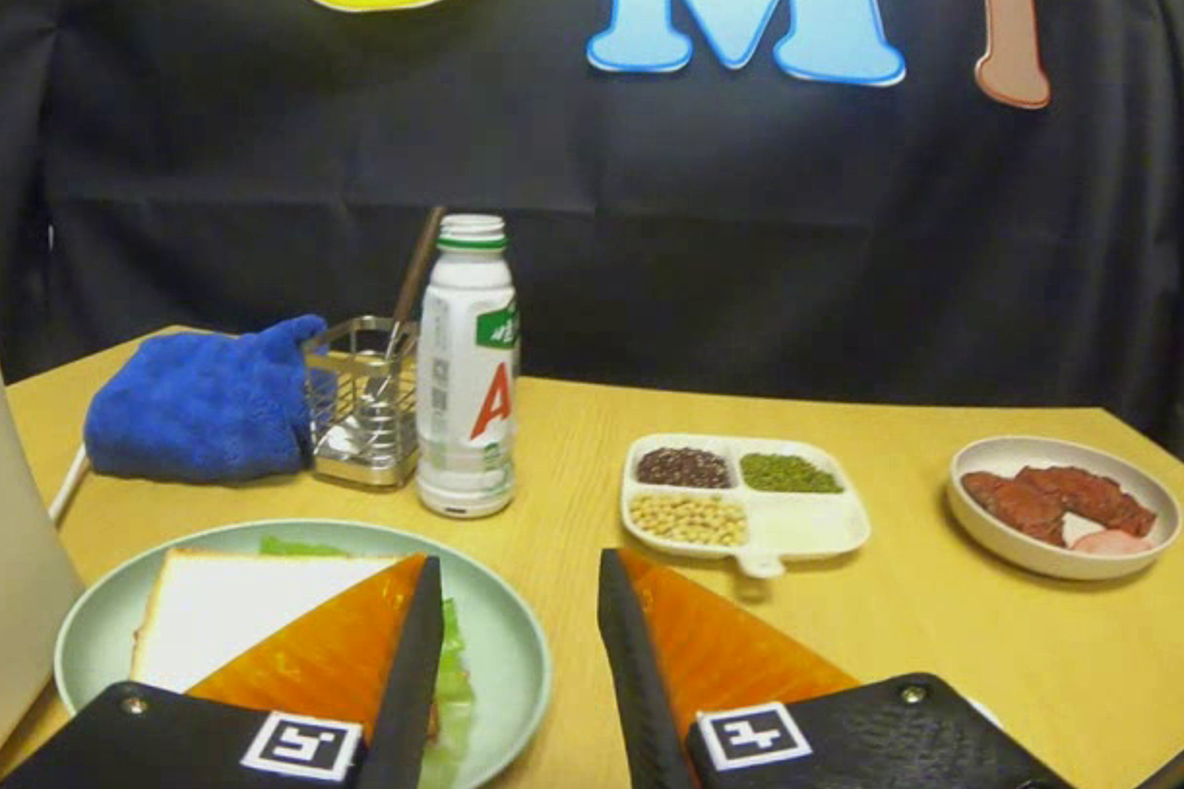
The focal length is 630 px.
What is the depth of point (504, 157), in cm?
66.9
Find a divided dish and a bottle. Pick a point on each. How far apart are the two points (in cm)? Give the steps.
Divided dish: at (793, 528), depth ≈ 34.0 cm
Bottle: at (467, 365), depth ≈ 35.5 cm
Gap in the image plane ≈ 22.7 cm
Depth gap = 35.5 - 34.0 = 1.5 cm
Total distance = √(gap in the image plane² + depth gap²) = √(22.7² + 1.5²) = 22.7 cm
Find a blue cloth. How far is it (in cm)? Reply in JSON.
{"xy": [206, 402], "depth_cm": 40.1}
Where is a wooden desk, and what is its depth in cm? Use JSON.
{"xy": [967, 673], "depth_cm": 19.9}
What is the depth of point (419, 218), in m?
0.70
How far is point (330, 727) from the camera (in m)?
0.07
